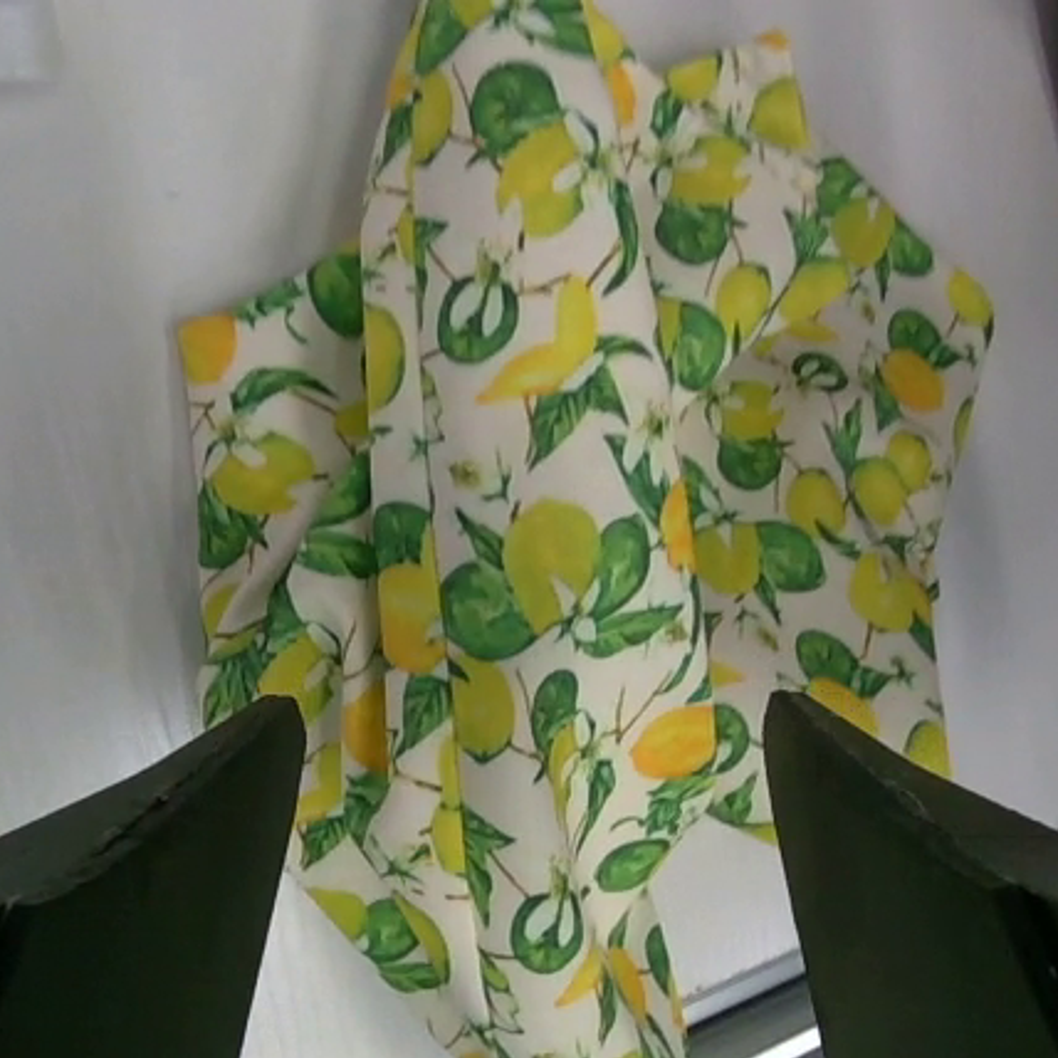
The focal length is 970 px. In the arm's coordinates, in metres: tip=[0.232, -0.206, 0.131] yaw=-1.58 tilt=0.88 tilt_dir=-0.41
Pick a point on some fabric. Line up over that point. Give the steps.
Fabric: at (574, 468)
Spot straight below the gripper: (417, 639)
Error right in the image ≈ 0.032 m
Error up in the image ≈ 0.035 m
Image right, in the arm's axes = (cos(yaw), sin(yaw)) = (cos(-1.58), sin(-1.58)) = (-0.009, -1.000)
Image up, in the arm's axes = (-sin(yaw), cos(yaw)) = (1.000, -0.009)
Move = error right * image right + error up * image up = 0.032 * (-0.009, -1.000) + 0.035 * (1.000, -0.009) = (0.035, -0.032) m
New position = tip + move = (0.232, -0.206) + (0.035, -0.032) = (0.267, -0.238) m
Distance to move = sqrt(0.035^2 + (-0.032)^2) = 0.047 m
Lined up before the move (within 0.02 m)? 0.047 >= 0.02, so no
